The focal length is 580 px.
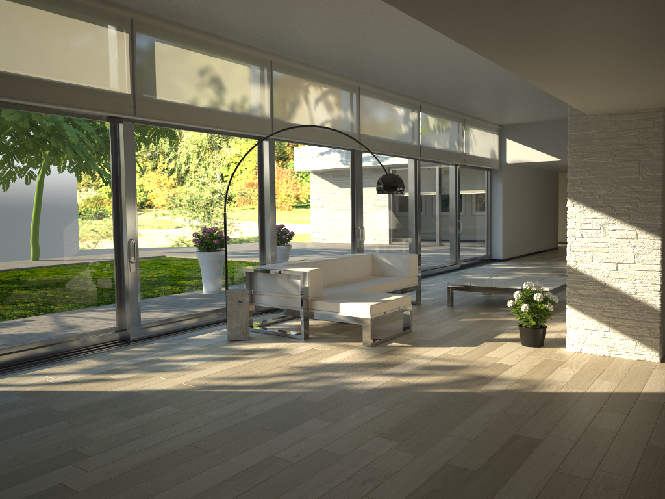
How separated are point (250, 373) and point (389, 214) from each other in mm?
5232

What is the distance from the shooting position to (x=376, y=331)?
5.78 m

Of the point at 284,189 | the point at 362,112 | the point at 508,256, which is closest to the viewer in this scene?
the point at 284,189

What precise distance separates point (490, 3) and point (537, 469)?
2042 millimetres

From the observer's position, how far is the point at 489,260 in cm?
1311

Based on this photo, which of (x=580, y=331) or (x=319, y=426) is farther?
(x=580, y=331)

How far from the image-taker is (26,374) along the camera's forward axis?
4.39 m

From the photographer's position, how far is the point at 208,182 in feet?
20.3

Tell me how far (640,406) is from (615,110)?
2.26m

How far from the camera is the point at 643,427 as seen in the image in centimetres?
317

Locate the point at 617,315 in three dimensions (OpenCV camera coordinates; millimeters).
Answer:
(2286, 587, 4611)

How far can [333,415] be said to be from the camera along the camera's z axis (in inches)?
134

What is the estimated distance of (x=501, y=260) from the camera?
513 inches

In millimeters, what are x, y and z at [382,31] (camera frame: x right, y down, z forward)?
(520, -2173, 5946)

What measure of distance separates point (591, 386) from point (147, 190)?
13.7 feet

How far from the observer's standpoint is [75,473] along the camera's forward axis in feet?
8.84

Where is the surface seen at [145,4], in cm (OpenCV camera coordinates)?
(-165, -209, 507)

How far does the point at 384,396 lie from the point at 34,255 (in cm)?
313

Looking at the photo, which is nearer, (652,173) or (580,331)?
(652,173)

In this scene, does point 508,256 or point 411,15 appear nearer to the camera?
point 411,15

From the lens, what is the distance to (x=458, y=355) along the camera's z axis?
4763 millimetres

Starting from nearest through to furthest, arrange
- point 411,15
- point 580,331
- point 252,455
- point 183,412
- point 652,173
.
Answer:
1. point 411,15
2. point 252,455
3. point 183,412
4. point 652,173
5. point 580,331

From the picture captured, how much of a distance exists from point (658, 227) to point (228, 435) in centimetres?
352
